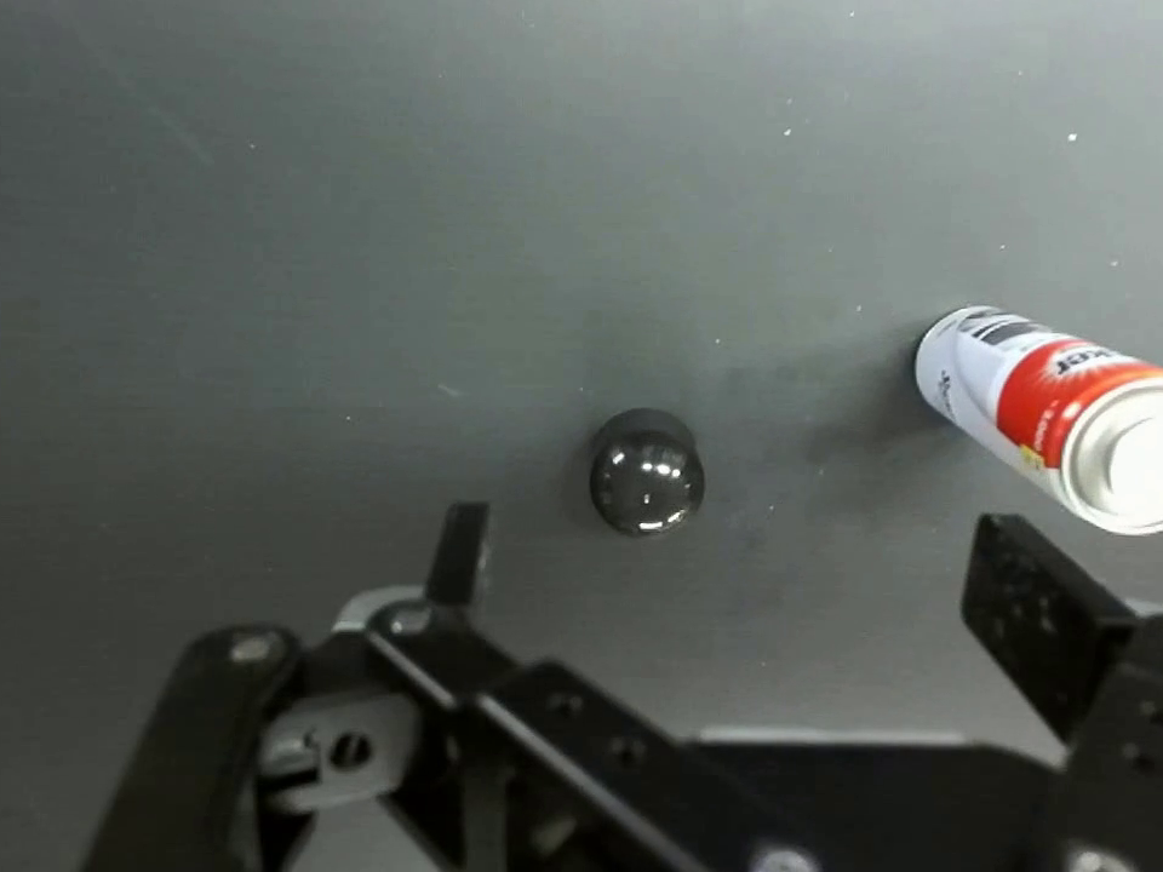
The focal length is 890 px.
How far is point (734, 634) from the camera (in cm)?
46.2
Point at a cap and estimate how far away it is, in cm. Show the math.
Location: (646, 480)
Edge pixels: (590, 472), (703, 472)
Size in pixels = 703 - 590 = 113 px
True size ≈ 5.0 cm
Depth = focal length × true size / size in pixels = 890 × 5.0 / 113 = 39.4 cm
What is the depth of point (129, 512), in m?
0.46
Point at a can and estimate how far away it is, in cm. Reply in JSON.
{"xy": [1060, 412], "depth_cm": 28.6}
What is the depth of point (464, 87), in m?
0.39
